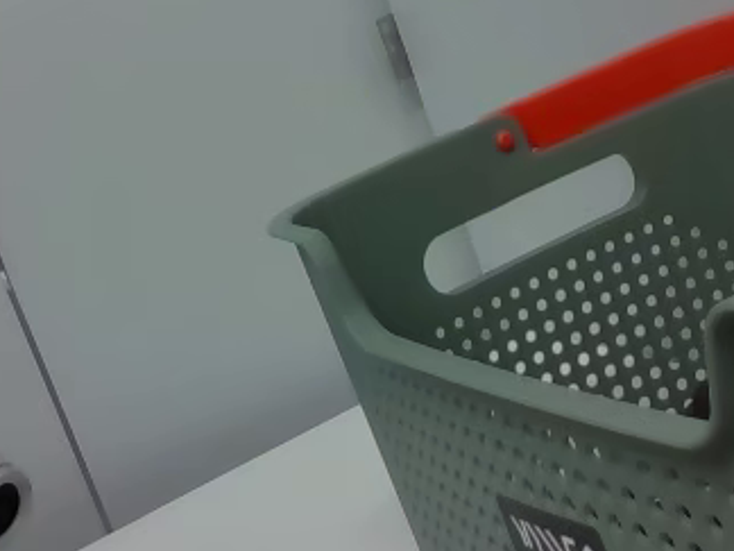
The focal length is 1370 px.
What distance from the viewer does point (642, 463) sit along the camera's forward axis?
0.35 meters

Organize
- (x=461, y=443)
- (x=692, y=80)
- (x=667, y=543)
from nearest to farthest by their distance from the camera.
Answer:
(x=667, y=543) → (x=461, y=443) → (x=692, y=80)

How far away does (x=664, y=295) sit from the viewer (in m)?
0.63

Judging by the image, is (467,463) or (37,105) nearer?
(467,463)

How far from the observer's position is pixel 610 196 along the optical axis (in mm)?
854

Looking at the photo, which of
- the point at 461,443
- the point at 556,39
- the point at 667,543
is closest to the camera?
the point at 667,543

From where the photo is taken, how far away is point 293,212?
541mm

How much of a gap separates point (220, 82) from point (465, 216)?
13.19 inches

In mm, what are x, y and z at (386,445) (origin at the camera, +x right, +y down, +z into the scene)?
(7, 64, 523)

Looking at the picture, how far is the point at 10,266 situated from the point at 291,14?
0.24m

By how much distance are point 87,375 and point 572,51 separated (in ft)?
1.21

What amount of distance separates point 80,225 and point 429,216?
35.3cm

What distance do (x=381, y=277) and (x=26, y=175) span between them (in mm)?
360

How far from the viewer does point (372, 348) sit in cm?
46.8

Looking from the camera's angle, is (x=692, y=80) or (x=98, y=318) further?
(x=98, y=318)

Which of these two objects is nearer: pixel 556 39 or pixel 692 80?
pixel 692 80

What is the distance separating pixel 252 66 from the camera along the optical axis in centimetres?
88.5

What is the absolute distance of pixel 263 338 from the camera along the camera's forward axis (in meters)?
0.92

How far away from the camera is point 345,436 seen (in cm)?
87.0

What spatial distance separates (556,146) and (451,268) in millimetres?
374

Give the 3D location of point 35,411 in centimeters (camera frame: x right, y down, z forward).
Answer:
(-21.2, 8.7, 87.7)

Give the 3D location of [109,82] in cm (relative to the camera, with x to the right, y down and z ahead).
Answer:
(-16.2, -12.2, 85.5)

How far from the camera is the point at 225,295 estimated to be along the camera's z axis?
0.91 meters
